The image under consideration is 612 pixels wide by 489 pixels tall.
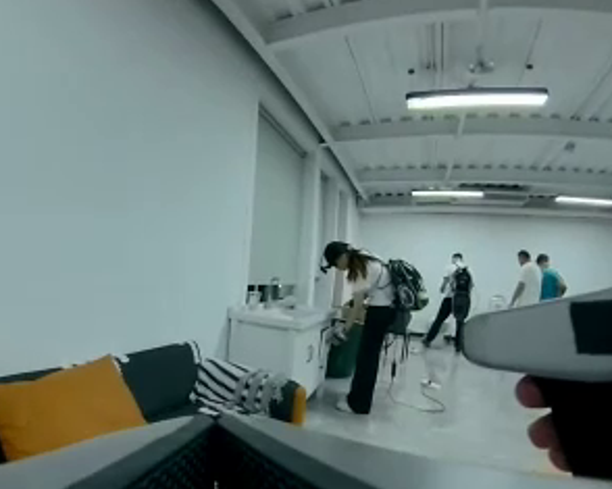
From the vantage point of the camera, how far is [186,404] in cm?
135.4

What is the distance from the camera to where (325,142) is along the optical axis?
3886 millimetres

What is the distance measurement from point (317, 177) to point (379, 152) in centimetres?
120.9

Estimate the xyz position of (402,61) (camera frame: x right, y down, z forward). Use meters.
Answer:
(0.863, -1.529, 2.534)

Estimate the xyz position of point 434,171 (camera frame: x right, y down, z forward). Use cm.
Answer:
(198.6, -111.9, 488.3)

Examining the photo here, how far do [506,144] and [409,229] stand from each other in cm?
197.8

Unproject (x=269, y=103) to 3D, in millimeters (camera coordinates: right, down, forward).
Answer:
(-272, -1214, 2590)

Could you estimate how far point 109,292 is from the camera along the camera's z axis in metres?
1.099

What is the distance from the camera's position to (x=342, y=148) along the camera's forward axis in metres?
4.197

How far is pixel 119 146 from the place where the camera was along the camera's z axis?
3.768ft

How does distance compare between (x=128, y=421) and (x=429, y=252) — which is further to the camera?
(x=429, y=252)

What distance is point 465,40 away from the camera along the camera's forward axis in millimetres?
2214

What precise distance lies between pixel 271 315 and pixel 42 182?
1.530 metres

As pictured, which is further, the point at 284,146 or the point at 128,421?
the point at 284,146

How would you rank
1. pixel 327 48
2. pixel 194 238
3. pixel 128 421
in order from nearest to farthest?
pixel 128 421
pixel 194 238
pixel 327 48

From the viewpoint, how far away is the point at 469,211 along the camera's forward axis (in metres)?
5.155

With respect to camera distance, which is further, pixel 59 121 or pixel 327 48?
pixel 327 48

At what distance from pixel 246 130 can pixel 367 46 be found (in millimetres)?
1211

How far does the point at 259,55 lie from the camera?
2.371 m

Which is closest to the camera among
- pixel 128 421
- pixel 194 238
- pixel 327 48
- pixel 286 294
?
pixel 128 421

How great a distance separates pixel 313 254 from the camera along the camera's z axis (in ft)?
12.354

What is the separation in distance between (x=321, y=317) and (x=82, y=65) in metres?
2.106

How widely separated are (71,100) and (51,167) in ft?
0.936
